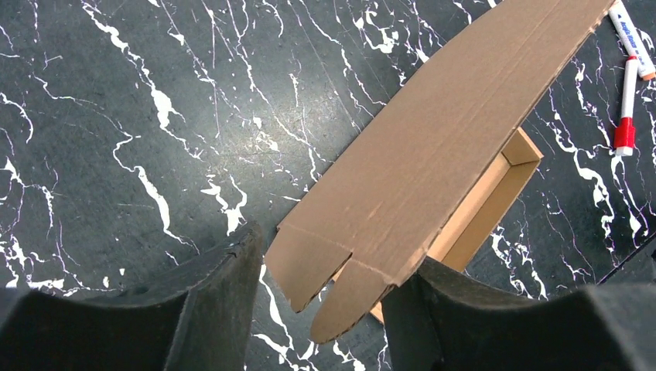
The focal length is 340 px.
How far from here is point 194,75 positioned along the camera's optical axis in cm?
24.7

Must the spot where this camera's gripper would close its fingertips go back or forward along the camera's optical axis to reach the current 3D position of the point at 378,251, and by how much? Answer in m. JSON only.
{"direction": "back", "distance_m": 0.049}

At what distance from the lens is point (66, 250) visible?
22.1 cm

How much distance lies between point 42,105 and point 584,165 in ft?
1.584

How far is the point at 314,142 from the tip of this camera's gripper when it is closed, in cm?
13.3

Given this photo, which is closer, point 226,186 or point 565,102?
point 226,186

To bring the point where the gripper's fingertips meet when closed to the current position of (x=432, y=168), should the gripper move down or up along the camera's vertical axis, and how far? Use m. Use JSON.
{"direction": "up", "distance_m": 0.024}

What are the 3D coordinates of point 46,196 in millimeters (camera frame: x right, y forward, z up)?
(-183, 219, -5)

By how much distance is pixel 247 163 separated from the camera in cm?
25.6

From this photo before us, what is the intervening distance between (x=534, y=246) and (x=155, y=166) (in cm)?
34.9

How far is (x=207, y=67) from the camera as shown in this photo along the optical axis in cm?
25.0

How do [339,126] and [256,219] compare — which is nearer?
[256,219]

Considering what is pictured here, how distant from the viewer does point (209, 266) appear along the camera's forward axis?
0.304 feet

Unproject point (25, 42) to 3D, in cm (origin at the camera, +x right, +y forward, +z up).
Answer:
(-19.6, 21.9, 9.7)

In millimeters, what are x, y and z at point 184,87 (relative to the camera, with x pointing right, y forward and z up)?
(-101, 245, 74)

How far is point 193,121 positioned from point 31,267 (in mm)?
142

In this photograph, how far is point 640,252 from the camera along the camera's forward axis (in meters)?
0.367

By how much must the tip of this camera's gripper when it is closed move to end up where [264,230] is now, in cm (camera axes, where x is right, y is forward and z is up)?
(-4.1, 10.8, -1.5)

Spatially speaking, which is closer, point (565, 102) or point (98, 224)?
point (98, 224)

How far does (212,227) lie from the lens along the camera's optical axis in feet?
0.810

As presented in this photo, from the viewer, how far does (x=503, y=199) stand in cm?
29.6

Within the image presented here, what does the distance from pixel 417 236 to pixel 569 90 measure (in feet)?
1.206

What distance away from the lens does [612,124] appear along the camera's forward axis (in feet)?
1.190

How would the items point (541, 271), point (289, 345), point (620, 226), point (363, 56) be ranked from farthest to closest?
1. point (620, 226)
2. point (541, 271)
3. point (363, 56)
4. point (289, 345)

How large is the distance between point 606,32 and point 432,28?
223 mm

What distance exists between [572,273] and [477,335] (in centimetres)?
37.7

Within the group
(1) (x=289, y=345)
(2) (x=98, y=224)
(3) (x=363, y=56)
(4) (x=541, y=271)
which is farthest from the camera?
(4) (x=541, y=271)
